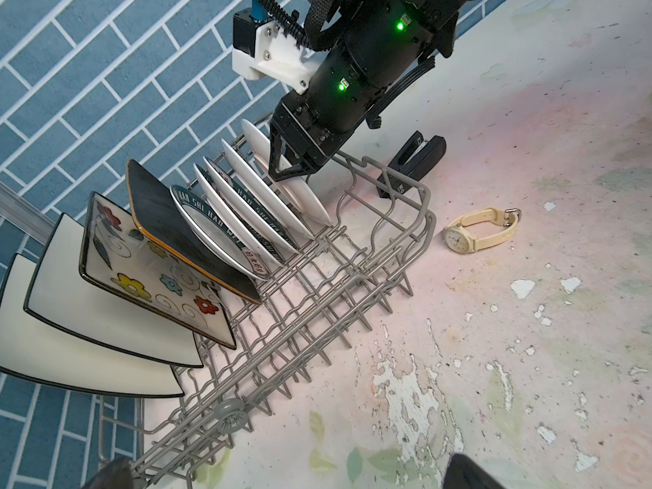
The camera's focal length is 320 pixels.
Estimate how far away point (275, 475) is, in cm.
32.4
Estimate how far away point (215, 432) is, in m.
0.37
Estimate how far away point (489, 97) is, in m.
0.46
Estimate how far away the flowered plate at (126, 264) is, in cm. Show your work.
Real size ≈ 20.7 cm
Edges: (85, 231), (229, 325)
Size in pixels = √((229 - 85)² + (325 - 231)²) = 172 px
Distance = focal length · real size / size in pixels = 320 · 20.7 / 172 = 38.5 cm
